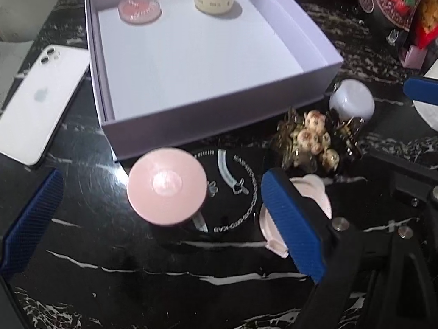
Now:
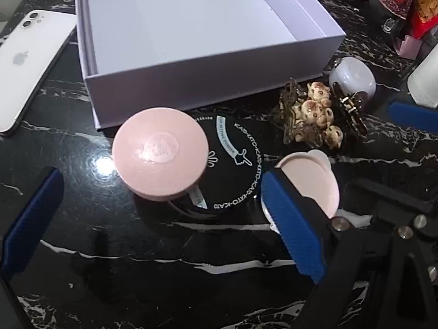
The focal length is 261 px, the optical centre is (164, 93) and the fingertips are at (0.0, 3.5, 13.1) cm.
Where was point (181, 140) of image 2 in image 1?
[184, 178]
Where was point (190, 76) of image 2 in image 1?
[196, 114]
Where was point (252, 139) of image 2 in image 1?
[249, 169]
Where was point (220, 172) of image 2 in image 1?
[219, 201]
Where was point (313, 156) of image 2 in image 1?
[309, 181]
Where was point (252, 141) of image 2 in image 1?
[249, 171]
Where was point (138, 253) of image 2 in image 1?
[151, 267]
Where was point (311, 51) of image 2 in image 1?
[312, 80]
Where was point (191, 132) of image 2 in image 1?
[192, 170]
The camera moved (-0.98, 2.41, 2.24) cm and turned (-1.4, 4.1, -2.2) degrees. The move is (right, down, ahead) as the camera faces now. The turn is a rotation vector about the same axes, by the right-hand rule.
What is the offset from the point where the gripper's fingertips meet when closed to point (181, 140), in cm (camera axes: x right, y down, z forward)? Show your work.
In image 1: (184, 178)
Lens distortion: too large to triangulate
Depth ≈ 13.4 cm
Right of the camera = (x - centre x) * depth / focal length = (181 - 164) * 13.4 / 261 = 0.9 cm
Down from the camera = (y - centre y) * depth / focal length = (140 - 93) * 13.4 / 261 = 2.4 cm
Offset = (right, down, depth) - fingertips = (0.9, 2.4, 13.4) - (0.0, 3.5, 13.1) = (0.9, -1.1, 0.3) cm
Would the fingertips close on that exact spot? maybe
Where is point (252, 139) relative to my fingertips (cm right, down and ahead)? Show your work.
In image 1: (249, 169)
Lens distortion: small
Without the rotation = (249, 169) rotated by (1.4, -4.1, 2.2) degrees = (226, 163)
Parallax in x = 226 - 252 = -26 px
Pixels from centre = 226 - 164 = 62 px
Depth = (focal length * move right - pixels from centre * move ahead) / parallax = (261 * (-0.98) - 62 * 2.24) / (-26) = (-255.78 - 138.88) / (-26) = -394.66 / (-26) = 15.2 cm
Right of the camera ≈ 5.4 cm
Down from the camera ≈ 2.8 cm
Offset = (right, down, depth) - fingertips = (5.4, 2.8, 15.2) - (0.0, 3.5, 13.1) = (5.4, -0.7, 2.1) cm
Would the fingertips close on that exact spot? no
